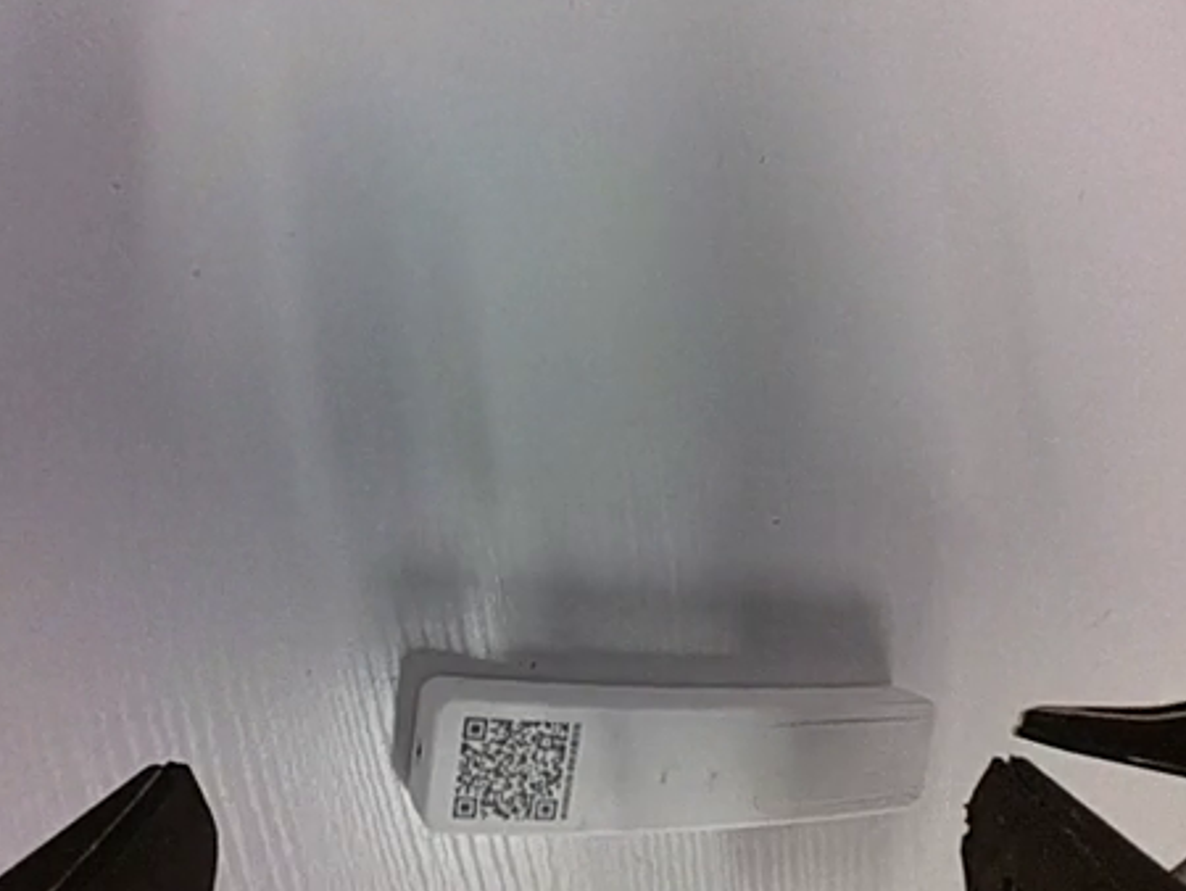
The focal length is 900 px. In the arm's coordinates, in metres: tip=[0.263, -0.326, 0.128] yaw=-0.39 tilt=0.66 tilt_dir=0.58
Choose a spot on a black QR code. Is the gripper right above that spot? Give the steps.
Black QR code: at (515, 760)
Going straight down, the gripper lands at: (375, 631)
Error right in the image ≈ 0.028 m
Error up in the image ≈ -0.029 m
Image right, in the arm's axes = (cos(yaw), sin(yaw)) = (cos(-0.39), sin(-0.39)) = (0.925, -0.380)
Image up, in the arm's axes = (-sin(yaw), cos(yaw)) = (0.380, 0.925)
Move = error right × image right + error up × image up = 0.028 × (0.925, -0.380) + (-0.029) × (0.380, 0.925) = (0.015, -0.037) m
Goal = tip + move = (0.263, -0.326) + (0.015, -0.037) = (0.278, -0.363) m
Length of the move = √(0.015² + (-0.037)²) = 0.040 m
Lined up (within 0.02 m)? 0.040 ≥ 0.02, so no
